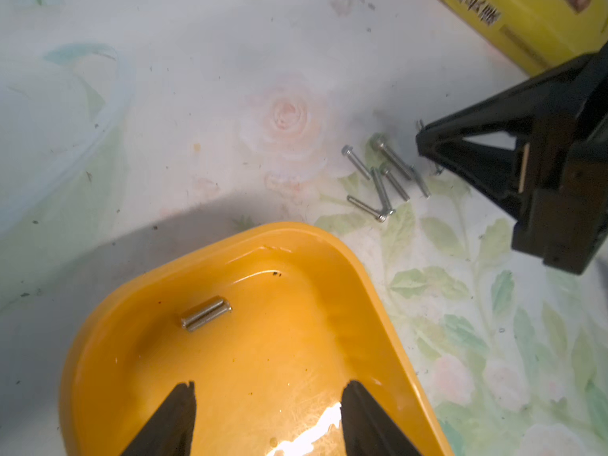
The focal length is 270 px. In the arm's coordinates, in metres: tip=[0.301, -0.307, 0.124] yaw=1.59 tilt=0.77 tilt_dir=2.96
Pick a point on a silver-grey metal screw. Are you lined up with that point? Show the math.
Silver-grey metal screw: pixel (348, 153)
Where the gripper would land if it went straight down: (240, 351)
Gap right in the picture ≈ 0.096 m
Gap up in the picture ≈ 0.156 m
Picture right, in the arm's axes = (cos(yaw), sin(yaw)) = (cos(1.59), sin(1.59)) = (-0.019, 1.000)
Picture up, in the arm's axes = (-sin(yaw), cos(yaw)) = (-1.000, -0.019)
Move = gap right * picture right + gap up * picture up = 0.096 * (-0.019, 1.000) + 0.156 * (-1.000, -0.019) = (-0.158, 0.093) m
Target = tip + move = (0.301, -0.307) + (-0.158, 0.093) = (0.143, -0.214) m
Length of the move = sqrt((-0.158)^2 + 0.093^2) = 0.183 m
Lined up (within 0.02 m)? 0.183 >= 0.02, so no
